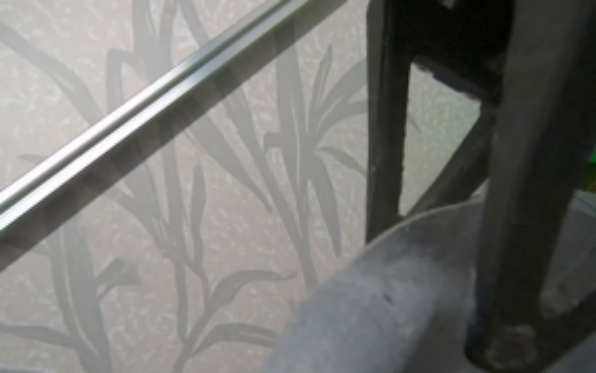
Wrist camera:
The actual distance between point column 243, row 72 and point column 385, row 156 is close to 48.1cm.
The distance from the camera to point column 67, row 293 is 46.6cm.
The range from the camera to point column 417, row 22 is 12.7cm.
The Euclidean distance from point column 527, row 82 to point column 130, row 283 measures 50.1cm.
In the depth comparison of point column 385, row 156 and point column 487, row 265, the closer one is point column 487, row 265.
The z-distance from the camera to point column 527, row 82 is 6.3cm.
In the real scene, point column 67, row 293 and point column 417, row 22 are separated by 47.5cm, point to point.
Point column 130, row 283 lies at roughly 49.1cm from the camera.
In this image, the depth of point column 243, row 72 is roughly 58.2cm.
